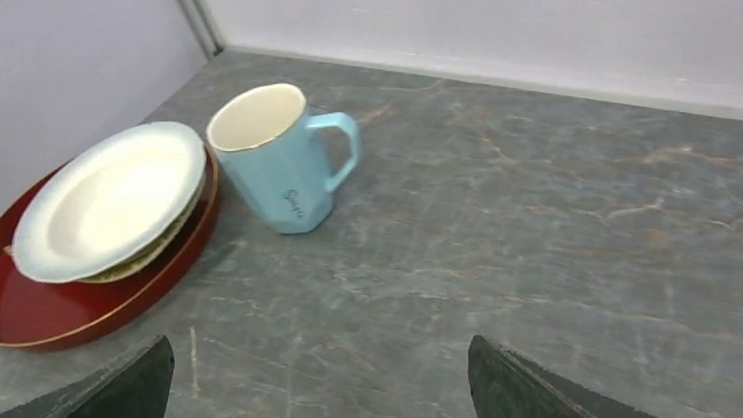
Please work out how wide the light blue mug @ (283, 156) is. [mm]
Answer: 117 millimeters
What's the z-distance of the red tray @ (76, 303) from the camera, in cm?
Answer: 50.4 centimeters
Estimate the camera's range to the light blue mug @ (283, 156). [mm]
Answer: 395 millimeters
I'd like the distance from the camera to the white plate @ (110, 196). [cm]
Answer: 54.2 centimeters
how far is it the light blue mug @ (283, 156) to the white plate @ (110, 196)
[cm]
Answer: 24.3 centimeters
